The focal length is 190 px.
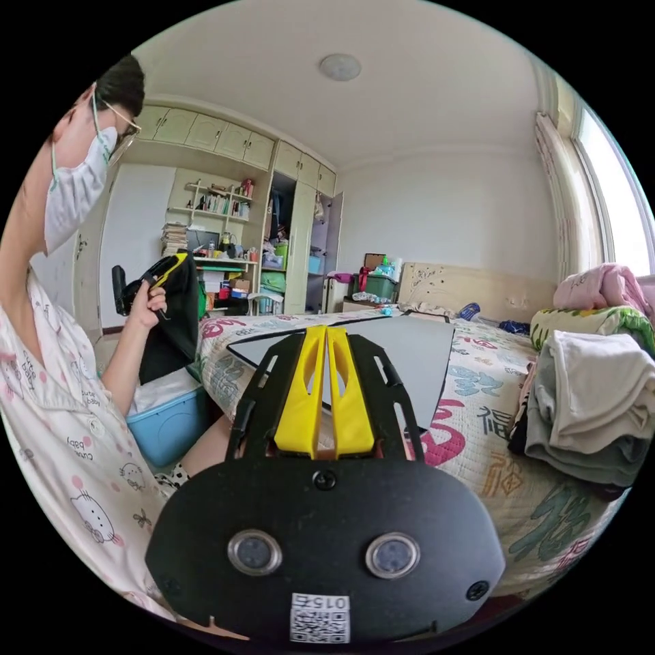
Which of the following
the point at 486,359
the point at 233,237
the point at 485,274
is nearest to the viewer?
the point at 486,359

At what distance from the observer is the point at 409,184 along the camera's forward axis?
321.9cm

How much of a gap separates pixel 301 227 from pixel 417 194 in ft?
8.784

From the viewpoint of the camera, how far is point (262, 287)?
384.8 centimetres

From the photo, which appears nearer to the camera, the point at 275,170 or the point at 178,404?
the point at 178,404

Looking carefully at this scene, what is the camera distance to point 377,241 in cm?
389.3

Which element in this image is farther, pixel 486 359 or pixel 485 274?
pixel 485 274

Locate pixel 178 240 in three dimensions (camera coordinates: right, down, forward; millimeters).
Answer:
(-2352, -1468, 2371)

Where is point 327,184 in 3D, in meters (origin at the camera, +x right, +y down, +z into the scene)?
(0.106, -3.863, 4.204)

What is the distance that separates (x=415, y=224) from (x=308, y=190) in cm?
260.0

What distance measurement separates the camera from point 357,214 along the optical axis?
411.9cm

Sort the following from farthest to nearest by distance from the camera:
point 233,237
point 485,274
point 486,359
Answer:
1. point 233,237
2. point 485,274
3. point 486,359

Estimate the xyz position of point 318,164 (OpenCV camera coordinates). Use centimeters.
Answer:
(-12.5, -429.3, 383.6)

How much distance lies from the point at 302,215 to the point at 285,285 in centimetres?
169.3

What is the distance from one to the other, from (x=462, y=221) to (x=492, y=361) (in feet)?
11.441

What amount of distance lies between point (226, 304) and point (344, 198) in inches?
153.92

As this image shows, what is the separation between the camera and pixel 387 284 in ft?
11.482

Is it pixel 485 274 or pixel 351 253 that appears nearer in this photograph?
pixel 485 274

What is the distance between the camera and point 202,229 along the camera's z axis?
3.115 m

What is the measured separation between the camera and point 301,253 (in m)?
4.190

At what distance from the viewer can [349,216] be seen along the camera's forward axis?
13.971 ft

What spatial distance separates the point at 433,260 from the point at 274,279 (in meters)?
3.262

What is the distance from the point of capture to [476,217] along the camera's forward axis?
248.2 centimetres
